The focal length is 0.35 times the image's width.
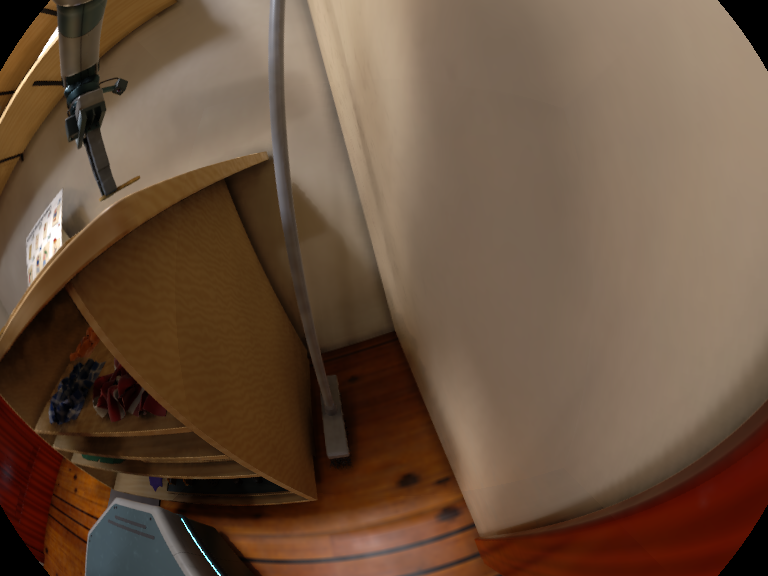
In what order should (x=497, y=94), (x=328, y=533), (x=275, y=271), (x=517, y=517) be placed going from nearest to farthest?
(x=497, y=94) → (x=517, y=517) → (x=328, y=533) → (x=275, y=271)

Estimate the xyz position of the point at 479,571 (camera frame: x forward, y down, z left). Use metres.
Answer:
(0.316, 0.627, -0.211)

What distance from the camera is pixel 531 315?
0.10 meters

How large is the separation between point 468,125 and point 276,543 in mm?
883

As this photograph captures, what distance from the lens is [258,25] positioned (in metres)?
0.40

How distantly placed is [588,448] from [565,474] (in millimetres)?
34

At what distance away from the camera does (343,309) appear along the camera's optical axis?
36.53 inches

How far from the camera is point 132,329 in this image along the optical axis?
8.39 inches

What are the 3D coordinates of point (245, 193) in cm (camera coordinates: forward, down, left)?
(64.6, -26.6, 39.0)

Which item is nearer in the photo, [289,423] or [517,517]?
[517,517]

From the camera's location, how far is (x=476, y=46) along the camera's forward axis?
0.07m

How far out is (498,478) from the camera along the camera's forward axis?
7.88 inches

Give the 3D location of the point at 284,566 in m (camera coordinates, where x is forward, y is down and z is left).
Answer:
(0.372, 0.711, 0.254)

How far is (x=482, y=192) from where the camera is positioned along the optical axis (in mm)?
113

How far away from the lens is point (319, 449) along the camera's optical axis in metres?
0.68

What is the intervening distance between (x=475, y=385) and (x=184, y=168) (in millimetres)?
845

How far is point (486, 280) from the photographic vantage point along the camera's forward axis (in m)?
0.14

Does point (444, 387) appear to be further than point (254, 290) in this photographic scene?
No

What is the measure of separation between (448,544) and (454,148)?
2.376 feet

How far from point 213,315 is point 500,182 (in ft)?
1.62

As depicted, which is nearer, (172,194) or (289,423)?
(172,194)

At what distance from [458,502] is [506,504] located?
1.386ft

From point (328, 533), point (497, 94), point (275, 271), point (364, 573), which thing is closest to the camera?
point (497, 94)
